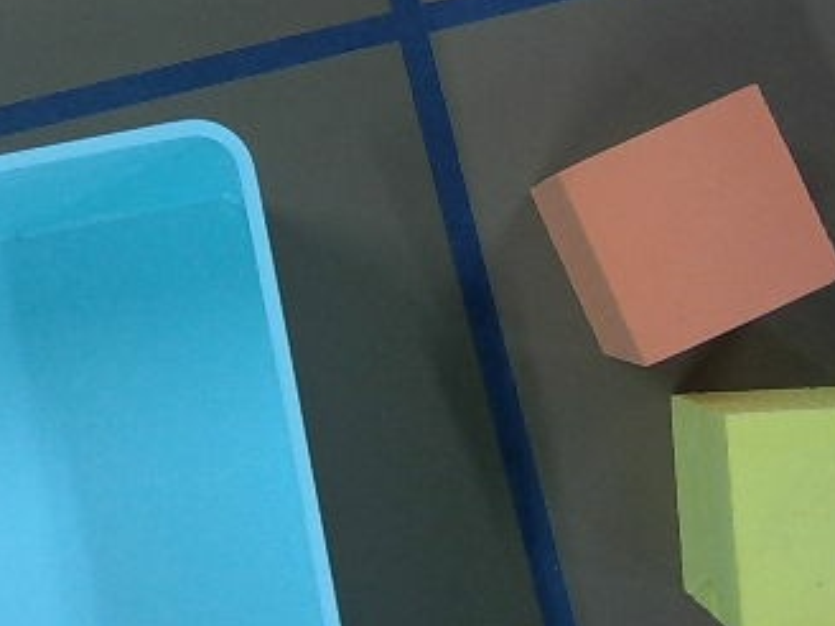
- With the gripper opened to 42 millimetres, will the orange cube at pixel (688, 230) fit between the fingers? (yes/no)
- No.
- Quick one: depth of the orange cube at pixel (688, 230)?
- About 337 millimetres.
